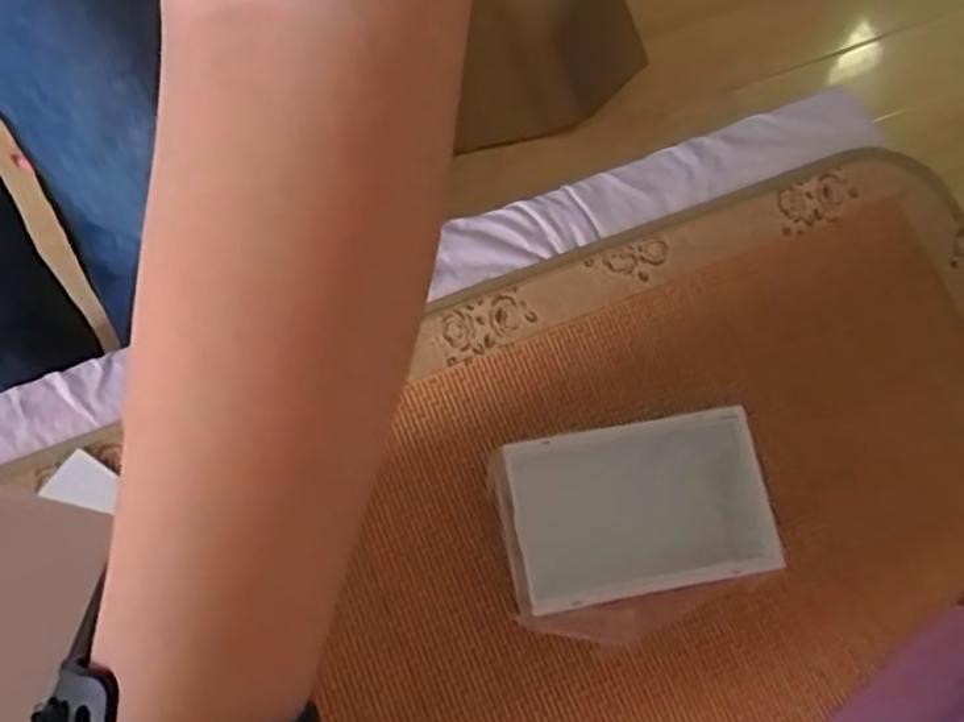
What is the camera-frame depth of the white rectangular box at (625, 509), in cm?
57.5
